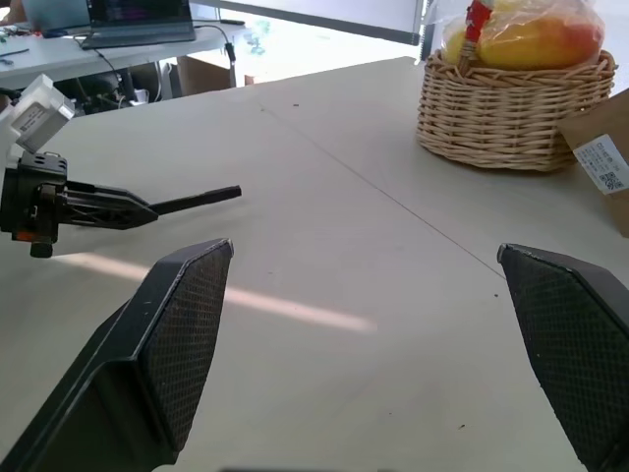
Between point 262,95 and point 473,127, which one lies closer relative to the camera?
point 473,127

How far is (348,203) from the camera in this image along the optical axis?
1.295ft

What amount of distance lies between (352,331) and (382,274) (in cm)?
6.3

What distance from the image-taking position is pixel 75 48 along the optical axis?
1084 mm

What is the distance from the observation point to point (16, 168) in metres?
0.25

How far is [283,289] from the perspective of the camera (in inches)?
11.82

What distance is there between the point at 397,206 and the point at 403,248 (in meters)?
0.07

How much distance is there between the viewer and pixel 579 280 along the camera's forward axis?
0.235 feet

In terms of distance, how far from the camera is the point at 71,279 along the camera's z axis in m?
0.31

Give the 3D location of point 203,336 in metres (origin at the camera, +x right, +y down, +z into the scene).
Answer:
(-0.022, 0.021, 0.082)

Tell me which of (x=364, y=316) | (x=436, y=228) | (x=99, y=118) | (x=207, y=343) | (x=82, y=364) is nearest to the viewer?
(x=82, y=364)

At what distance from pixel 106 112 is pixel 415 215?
51.1 centimetres

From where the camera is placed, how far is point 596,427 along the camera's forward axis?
0.07m

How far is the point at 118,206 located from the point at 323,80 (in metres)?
0.54

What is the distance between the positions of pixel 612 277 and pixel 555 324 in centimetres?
1.4

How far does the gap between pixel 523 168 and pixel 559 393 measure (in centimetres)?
39.3

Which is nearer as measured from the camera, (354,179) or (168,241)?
(168,241)

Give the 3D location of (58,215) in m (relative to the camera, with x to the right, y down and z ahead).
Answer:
(-0.178, -0.014, 0.272)

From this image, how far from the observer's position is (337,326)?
0.27 m

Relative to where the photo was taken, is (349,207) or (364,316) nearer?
(364,316)

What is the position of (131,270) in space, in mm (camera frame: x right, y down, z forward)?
(-145, 29, 314)

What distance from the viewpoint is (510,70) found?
0.39 metres

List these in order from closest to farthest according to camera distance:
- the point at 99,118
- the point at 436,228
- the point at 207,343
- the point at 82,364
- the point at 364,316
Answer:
the point at 82,364 → the point at 207,343 → the point at 364,316 → the point at 436,228 → the point at 99,118
